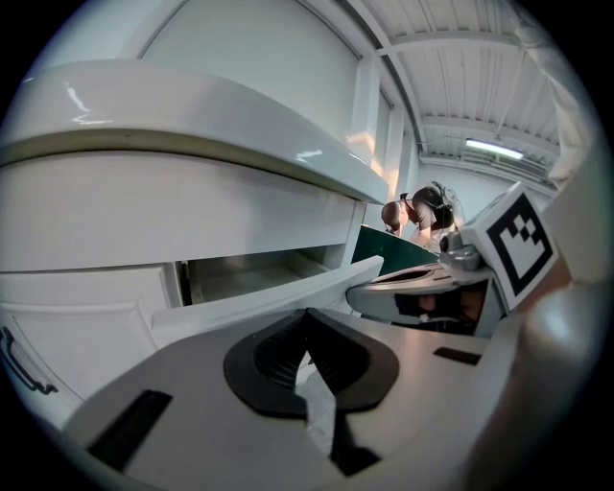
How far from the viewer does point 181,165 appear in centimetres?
8.0

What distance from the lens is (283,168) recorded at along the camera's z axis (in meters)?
0.125

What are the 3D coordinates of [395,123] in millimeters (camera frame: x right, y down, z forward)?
(1323, -1764, 1562)

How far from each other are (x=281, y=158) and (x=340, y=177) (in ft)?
0.261

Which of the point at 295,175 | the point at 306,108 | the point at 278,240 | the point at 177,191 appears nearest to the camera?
the point at 177,191

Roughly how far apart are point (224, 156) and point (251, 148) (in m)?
0.029

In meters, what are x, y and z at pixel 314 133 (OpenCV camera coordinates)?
(0.008, -0.099, 0.113)

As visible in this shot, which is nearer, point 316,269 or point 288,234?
point 288,234

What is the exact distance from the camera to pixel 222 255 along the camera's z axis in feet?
0.420

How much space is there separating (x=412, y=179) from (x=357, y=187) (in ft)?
11.171

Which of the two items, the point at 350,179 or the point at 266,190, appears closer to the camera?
the point at 266,190

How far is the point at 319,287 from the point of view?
125 mm

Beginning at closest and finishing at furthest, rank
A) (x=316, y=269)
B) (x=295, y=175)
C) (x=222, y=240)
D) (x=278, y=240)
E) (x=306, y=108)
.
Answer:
(x=222, y=240), (x=295, y=175), (x=278, y=240), (x=316, y=269), (x=306, y=108)

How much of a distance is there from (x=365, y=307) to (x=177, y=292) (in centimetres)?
19.7

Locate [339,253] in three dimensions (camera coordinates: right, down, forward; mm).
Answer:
(71, 23, 303)

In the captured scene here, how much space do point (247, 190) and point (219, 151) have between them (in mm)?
43

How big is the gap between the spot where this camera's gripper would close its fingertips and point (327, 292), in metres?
0.025

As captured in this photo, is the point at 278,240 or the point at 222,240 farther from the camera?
the point at 278,240

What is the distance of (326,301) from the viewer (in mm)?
134

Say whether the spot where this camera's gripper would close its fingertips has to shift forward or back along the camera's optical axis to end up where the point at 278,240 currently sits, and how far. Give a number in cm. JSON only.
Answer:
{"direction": "forward", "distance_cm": 6.1}

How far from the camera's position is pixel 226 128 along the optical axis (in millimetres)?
70

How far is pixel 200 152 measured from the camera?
0.084m

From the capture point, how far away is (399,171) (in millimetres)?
2248

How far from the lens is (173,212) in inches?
3.43

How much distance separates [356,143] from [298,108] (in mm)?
610

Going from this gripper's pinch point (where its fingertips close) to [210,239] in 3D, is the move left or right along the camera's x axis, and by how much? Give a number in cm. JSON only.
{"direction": "left", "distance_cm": 9.3}

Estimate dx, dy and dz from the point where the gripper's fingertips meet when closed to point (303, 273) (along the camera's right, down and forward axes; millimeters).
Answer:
(-13, 21, 231)
